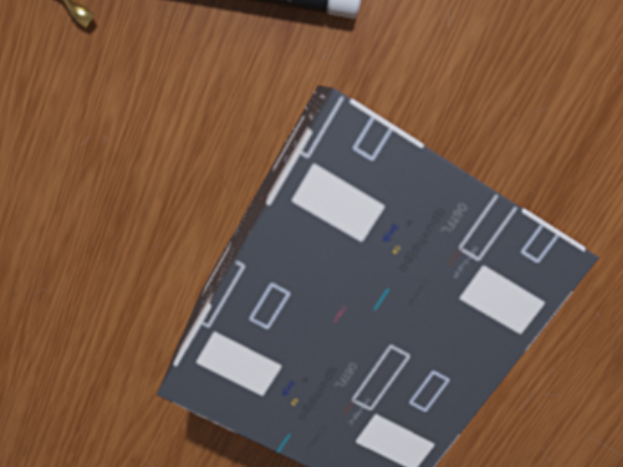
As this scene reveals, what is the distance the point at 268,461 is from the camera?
0.277 meters

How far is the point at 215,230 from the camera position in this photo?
9.67 inches

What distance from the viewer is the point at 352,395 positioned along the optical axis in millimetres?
167

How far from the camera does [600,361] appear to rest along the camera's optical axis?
0.882 ft

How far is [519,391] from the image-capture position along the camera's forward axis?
0.891ft

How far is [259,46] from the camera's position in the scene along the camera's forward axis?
0.747 feet

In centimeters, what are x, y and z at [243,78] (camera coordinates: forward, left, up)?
(23.0, 2.7, 6.1)

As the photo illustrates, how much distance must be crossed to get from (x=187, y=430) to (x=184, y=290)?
0.074m

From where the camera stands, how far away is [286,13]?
22.5 cm

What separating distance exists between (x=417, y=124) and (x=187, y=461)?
7.69 inches

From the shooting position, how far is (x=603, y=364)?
0.269 meters

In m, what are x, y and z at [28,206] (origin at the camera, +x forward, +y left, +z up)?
(0.240, 0.120, 0.011)
